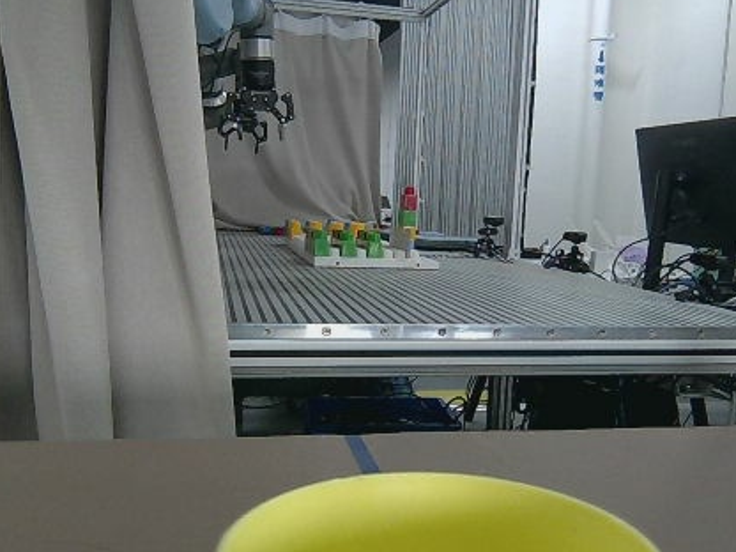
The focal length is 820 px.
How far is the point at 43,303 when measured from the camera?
919mm

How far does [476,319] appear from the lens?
1.19m

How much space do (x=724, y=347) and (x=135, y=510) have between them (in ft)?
3.45

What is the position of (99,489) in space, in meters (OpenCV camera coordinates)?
(-0.129, 0.103, 0.399)

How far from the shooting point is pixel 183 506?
1.256 feet

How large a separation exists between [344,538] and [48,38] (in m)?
0.88

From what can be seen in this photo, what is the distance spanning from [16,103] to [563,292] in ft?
3.37

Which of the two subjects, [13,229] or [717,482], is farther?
[13,229]

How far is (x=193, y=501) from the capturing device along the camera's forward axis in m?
0.39

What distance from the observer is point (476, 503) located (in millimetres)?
176

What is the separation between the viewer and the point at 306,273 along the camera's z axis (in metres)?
1.72

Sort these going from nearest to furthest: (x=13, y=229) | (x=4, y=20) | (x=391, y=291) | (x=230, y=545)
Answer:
1. (x=230, y=545)
2. (x=4, y=20)
3. (x=13, y=229)
4. (x=391, y=291)

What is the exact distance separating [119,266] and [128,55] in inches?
9.42

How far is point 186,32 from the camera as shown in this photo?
96.5 centimetres

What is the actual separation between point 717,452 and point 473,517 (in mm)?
376

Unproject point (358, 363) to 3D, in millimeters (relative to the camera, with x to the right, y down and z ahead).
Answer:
(-13, 116, 1086)

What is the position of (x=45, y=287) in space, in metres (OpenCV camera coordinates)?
(-0.351, 0.013, 0.914)

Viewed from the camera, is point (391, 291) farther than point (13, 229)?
Yes

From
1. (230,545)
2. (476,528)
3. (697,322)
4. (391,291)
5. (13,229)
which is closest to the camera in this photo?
(230,545)

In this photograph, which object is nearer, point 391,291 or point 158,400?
point 158,400

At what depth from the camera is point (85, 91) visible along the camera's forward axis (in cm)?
94.4

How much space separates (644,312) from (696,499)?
961mm

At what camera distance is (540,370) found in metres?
1.15
